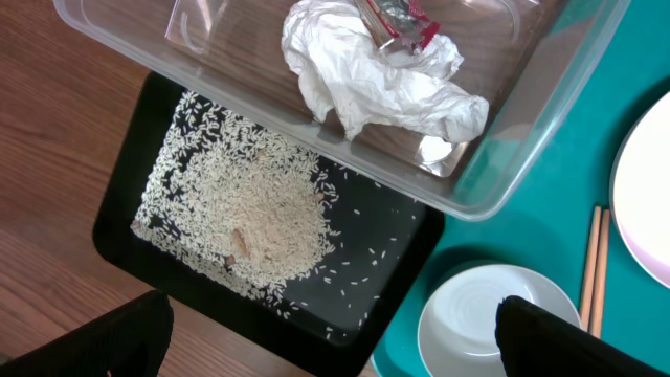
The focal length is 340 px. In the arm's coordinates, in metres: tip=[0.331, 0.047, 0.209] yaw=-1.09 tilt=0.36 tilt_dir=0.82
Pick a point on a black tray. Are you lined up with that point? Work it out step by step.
Black tray: at (336, 356)
Where the gripper would land: (365, 198)
Offset right in the image ≈ -0.023 m
Offset up in the image ≈ -0.153 m
Image right, in the arm's axes = (cos(yaw), sin(yaw)) = (cos(-1.09), sin(-1.09)) = (0.462, -0.887)
Image up, in the arm's axes = (-sin(yaw), cos(yaw)) = (0.887, 0.462)
Move = offset right × image right + offset up × image up = -0.023 × (0.462, -0.887) + (-0.153) × (0.887, 0.462) = (-0.146, -0.050) m
Target = tip + move = (0.331, 0.047) + (-0.146, -0.050) = (0.185, -0.003) m
Distance to move = √((-0.146)² + (-0.050)²) = 0.154 m
Lined up (within 0.02 m)? 0.154 ≥ 0.02, so no
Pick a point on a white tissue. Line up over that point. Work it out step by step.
White tissue: at (392, 89)
Where the gripper would land: (365, 198)
Offset right in the image ≈ 0.020 m
Offset up in the image ≈ 0.086 m
Image right, in the arm's axes = (cos(yaw), sin(yaw)) = (cos(-1.09), sin(-1.09)) = (0.462, -0.887)
Image up, in the arm's axes = (-sin(yaw), cos(yaw)) = (0.887, 0.462)
Move = offset right × image right + offset up × image up = 0.020 × (0.462, -0.887) + 0.086 × (0.887, 0.462) = (0.086, 0.022) m
Target = tip + move = (0.331, 0.047) + (0.086, 0.022) = (0.417, 0.069) m
Distance to move = √(0.086² + 0.022²) = 0.089 m
Lined up before the move (within 0.02 m)? 0.089 ≥ 0.02, so no
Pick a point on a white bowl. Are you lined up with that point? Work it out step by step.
White bowl: at (459, 351)
Where the gripper would land: (365, 198)
Offset right in the image ≈ 0.090 m
Offset up in the image ≈ -0.139 m
Image right, in the arm's axes = (cos(yaw), sin(yaw)) = (cos(-1.09), sin(-1.09)) = (0.462, -0.887)
Image up, in the arm's axes = (-sin(yaw), cos(yaw)) = (0.887, 0.462)
Move = offset right × image right + offset up × image up = 0.090 × (0.462, -0.887) + (-0.139) × (0.887, 0.462) = (-0.082, -0.144) m
Target = tip + move = (0.331, 0.047) + (-0.082, -0.144) = (0.249, -0.097) m
Distance to move = √((-0.082)² + (-0.144)²) = 0.166 m
Lined up (within 0.02 m)? 0.166 ≥ 0.02, so no
